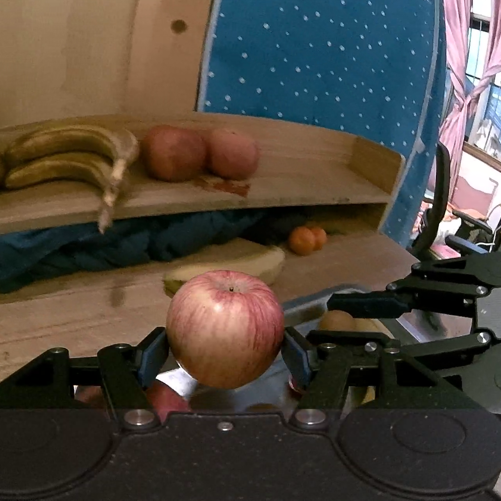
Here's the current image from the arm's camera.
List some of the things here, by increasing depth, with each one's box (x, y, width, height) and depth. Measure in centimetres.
1. metal tray: [157, 286, 262, 132], 19.1 cm
2. yellow banana: [4, 125, 135, 108], 24.1 cm
3. yellow banana: [5, 152, 107, 38], 25.2 cm
4. yellow banana: [163, 246, 122, 49], 27.1 cm
5. small orange: [288, 226, 28, 30], 33.1 cm
6. small orange: [310, 227, 17, 23], 34.7 cm
7. black office chair: [409, 142, 41, 117], 78.0 cm

